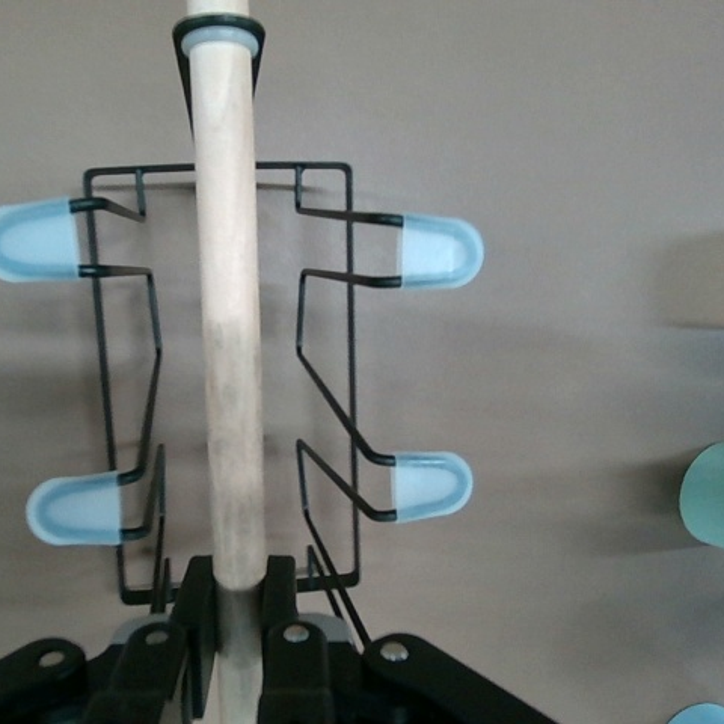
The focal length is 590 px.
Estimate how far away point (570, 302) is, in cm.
38.3
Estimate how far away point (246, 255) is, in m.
0.133
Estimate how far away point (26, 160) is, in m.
0.311
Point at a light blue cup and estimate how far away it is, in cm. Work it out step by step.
Position in the image: (718, 493)
Opposite edges: (718, 444), (718, 546)
Size in the image = 546 − 444 = 102 px
Physical size ≈ 7.0 cm
Distance from the camera = focal length × physical size ÷ size in the image = 590 × 7.0 ÷ 102 = 40.5 cm
